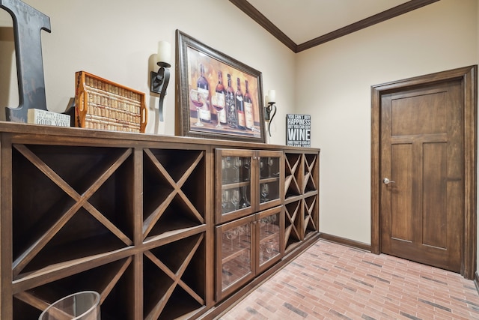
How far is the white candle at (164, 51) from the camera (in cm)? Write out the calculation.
Endpoints: (165, 41), (163, 62)
True span: about 16.2 cm
Span in the image = sqrt((165 - 163)^2 + (62 - 41)^2) = 21 px
Focal length: about 220 px
Depth = focal length * true span / span in the image = 220 * 16.2 / 21 = 169.7 cm
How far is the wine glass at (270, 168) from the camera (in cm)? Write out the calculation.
Endpoints: (271, 157), (270, 177)
True span: about 20.3 cm
Span in the image = sqrt((271 - 270)^2 + (177 - 157)^2) = 20 px
Depth = focal length * true span / span in the image = 220 * 20.3 / 20 = 223.3 cm
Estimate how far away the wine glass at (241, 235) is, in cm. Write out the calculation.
Endpoints: (242, 225), (242, 248)
True span: about 19.3 cm
Span in the image = 248 - 225 = 23 px
Depth = focal length * true span / span in the image = 220 * 19.3 / 23 = 184.6 cm
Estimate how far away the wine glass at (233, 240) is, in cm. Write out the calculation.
Endpoints: (232, 228), (231, 253)
True span: about 20.7 cm
Span in the image = sqrt((232 - 231)^2 + (253 - 228)^2) = 25 px
Depth = focal length * true span / span in the image = 220 * 20.7 / 25 = 182.2 cm
